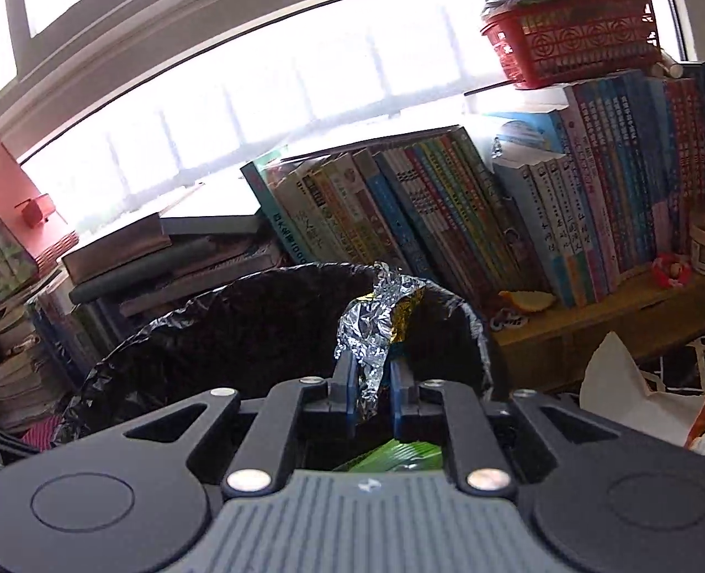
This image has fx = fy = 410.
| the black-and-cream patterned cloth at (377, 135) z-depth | not in frame |
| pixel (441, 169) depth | 40cm |
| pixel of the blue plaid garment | not in view |
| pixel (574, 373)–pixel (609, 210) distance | 18cm |
